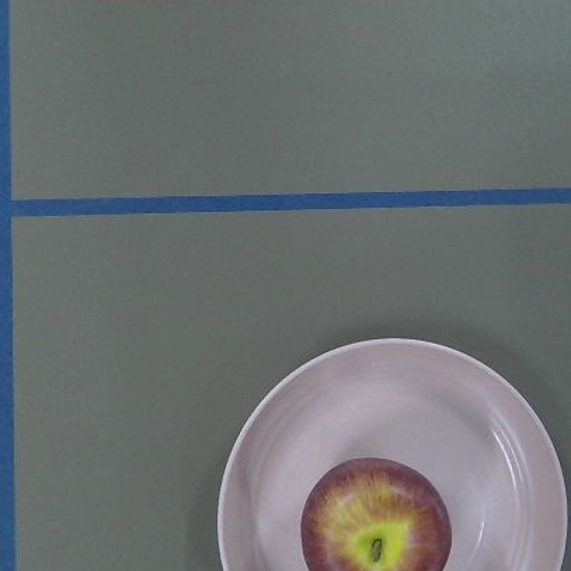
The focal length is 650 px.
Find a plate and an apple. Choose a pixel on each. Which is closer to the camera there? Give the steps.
Plate: pixel (414, 403), depth ≈ 39.9 cm
Apple: pixel (376, 539), depth ≈ 32.4 cm
Depths: 32.4 < 39.9
Closer to the camera: apple
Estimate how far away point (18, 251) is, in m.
0.39
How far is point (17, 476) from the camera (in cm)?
37.8
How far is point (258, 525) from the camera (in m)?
0.38
